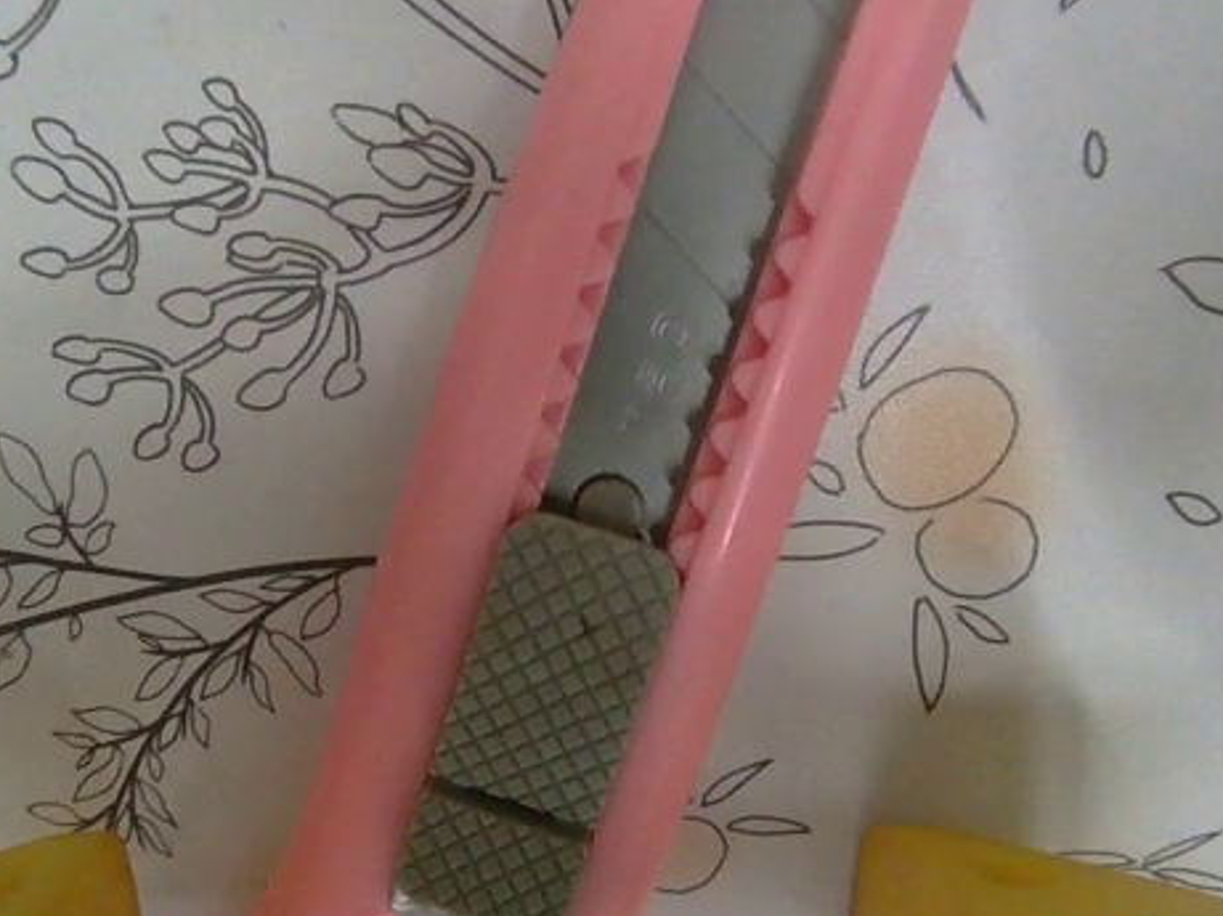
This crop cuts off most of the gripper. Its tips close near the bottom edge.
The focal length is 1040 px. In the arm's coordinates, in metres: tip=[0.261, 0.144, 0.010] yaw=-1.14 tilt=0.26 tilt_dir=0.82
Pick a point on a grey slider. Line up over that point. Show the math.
Grey slider: at (542, 646)
Going straight down, the gripper lands at: (498, 880)
Offset right in the image ≈ 0.004 m
Offset up in the image ≈ 0.026 m
Image right, in the arm's axes = (cos(yaw), sin(yaw)) = (cos(-1.14), sin(-1.14)) = (0.418, -0.909)
Image up, in the arm's axes = (-sin(yaw), cos(yaw)) = (0.909, 0.418)
Move = offset right * image right + offset up * image up = 0.004 * (0.418, -0.909) + 0.026 * (0.909, 0.418) = (0.025, 0.007) m
Target = tip + move = (0.261, 0.144) + (0.025, 0.007) = (0.286, 0.151) m
Distance to move = sqrt(0.025^2 + 0.007^2) = 0.026 m
Lined up to begin with (within 0.02 m)? 0.026 >= 0.02, so no
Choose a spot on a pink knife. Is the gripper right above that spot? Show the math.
Pink knife: at (611, 513)
Going straight down, the gripper lands at: (498, 880)
Offset right in the image ≈ 0.010 m
Offset up in the image ≈ 0.035 m
Image right, in the arm's axes = (cos(yaw), sin(yaw)) = (cos(-1.14), sin(-1.14)) = (0.418, -0.909)
Image up, in the arm's axes = (-sin(yaw), cos(yaw)) = (0.909, 0.418)
Move = offset right * image right + offset up * image up = 0.010 * (0.418, -0.909) + 0.035 * (0.909, 0.418) = (0.036, 0.006) m
Target = tip + move = (0.261, 0.144) + (0.036, 0.006) = (0.297, 0.150) m
Distance to move = sqrt(0.036^2 + 0.006^2) = 0.036 m
Lined up (within 0.02 m)? 0.036 >= 0.02, so no
